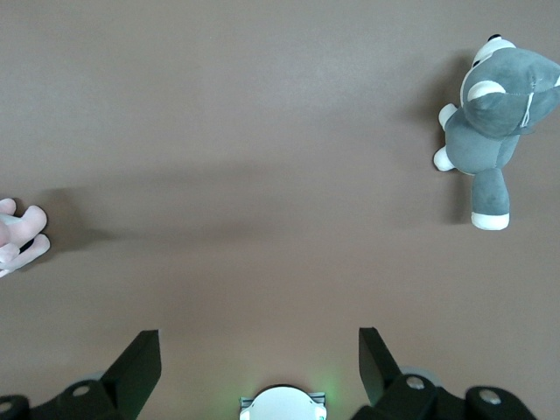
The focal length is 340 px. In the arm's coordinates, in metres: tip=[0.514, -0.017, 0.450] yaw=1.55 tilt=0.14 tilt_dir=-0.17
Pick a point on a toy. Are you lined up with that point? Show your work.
Toy: at (510, 89)
Where the gripper would land: (278, 179)
Offset right in the picture ≈ 0.294 m
Offset up in the picture ≈ 0.136 m
Picture right, in the arm's axes = (cos(yaw), sin(yaw)) = (cos(1.55), sin(1.55)) = (0.021, 1.000)
Picture up, in the arm's axes = (-sin(yaw), cos(yaw)) = (-1.000, 0.021)
Move = offset right × picture right + offset up × picture up = 0.294 × (0.021, 1.000) + 0.136 × (-1.000, 0.021) = (-0.130, 0.297) m
New position = tip + move = (0.514, -0.017) + (-0.130, 0.297) = (0.384, 0.280) m
Length of the move = √((-0.130)² + 0.297²) = 0.324 m
Lined up (within 0.02 m)? 0.324 ≥ 0.02, so no
